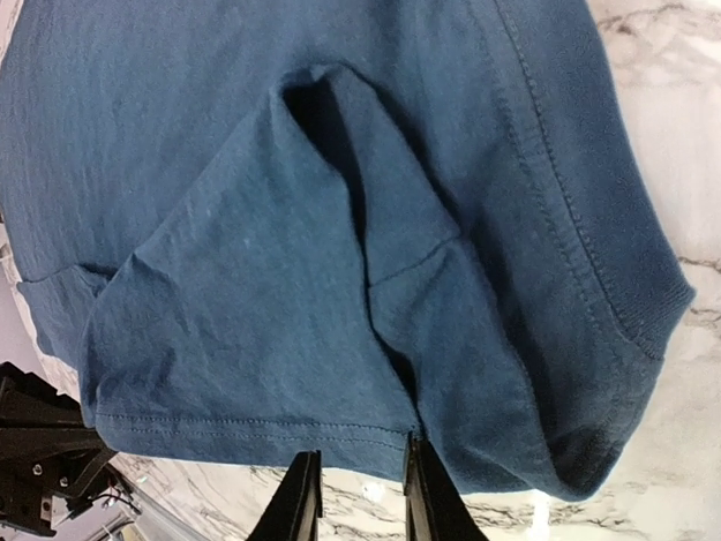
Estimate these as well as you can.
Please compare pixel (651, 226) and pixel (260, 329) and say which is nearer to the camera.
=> Pixel (651, 226).
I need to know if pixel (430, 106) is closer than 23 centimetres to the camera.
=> Yes.
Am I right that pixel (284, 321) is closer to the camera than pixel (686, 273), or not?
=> No.
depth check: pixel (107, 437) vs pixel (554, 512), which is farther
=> Pixel (107, 437).
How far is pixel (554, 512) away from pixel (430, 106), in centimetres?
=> Approx. 14.8 centimetres.
